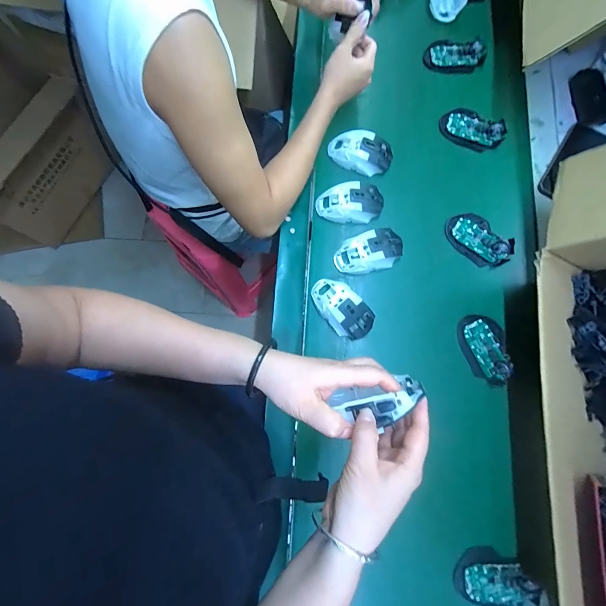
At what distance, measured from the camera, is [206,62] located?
1.209 ft

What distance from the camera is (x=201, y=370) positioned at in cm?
32.2

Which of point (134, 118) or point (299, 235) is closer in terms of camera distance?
point (134, 118)

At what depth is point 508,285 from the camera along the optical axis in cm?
57.2

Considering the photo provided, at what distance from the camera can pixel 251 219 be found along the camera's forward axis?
1.742 feet

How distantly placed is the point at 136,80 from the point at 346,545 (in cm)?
49.4

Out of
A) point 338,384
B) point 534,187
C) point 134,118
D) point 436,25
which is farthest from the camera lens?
point 436,25

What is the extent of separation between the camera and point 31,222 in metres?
1.243

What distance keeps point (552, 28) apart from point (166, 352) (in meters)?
0.673

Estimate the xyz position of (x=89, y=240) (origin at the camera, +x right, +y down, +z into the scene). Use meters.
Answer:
(-0.907, -0.265, 1.410)

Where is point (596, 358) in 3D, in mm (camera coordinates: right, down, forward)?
(409, 78, 462)

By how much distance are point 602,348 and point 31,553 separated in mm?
645

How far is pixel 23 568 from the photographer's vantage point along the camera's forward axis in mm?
207

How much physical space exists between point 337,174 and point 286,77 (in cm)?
43.9

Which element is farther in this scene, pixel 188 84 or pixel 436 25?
pixel 436 25

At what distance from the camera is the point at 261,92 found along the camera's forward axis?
80.6cm

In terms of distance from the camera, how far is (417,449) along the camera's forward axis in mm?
290

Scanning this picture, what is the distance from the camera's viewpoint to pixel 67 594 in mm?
207

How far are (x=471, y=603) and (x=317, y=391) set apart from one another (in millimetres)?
449

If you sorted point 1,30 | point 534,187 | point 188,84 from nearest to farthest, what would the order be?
point 188,84
point 534,187
point 1,30

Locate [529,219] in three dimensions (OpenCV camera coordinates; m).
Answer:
(0.399, -0.146, 0.585)

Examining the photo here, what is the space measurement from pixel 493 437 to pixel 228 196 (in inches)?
21.48

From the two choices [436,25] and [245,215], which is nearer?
[245,215]
